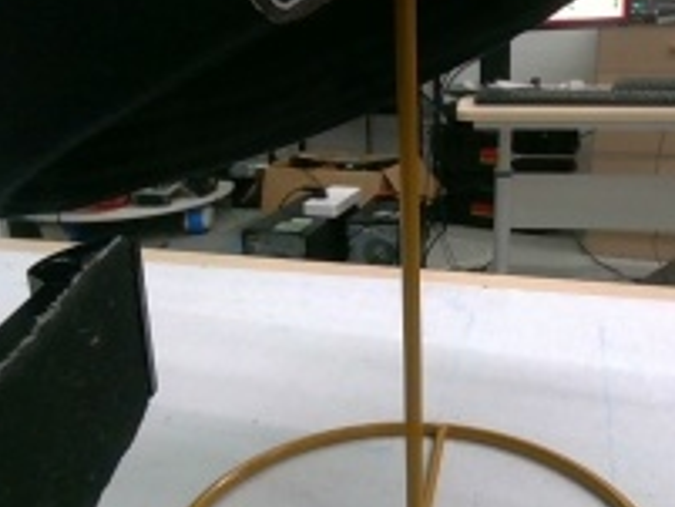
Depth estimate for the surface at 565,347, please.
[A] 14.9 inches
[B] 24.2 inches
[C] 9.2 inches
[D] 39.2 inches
A
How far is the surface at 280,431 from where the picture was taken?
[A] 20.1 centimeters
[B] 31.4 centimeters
B
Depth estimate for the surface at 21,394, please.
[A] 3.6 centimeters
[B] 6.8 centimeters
B
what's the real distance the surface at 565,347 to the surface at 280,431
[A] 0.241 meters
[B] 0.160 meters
B
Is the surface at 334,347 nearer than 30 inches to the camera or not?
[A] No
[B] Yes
B
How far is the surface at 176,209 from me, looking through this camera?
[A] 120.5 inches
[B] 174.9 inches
A
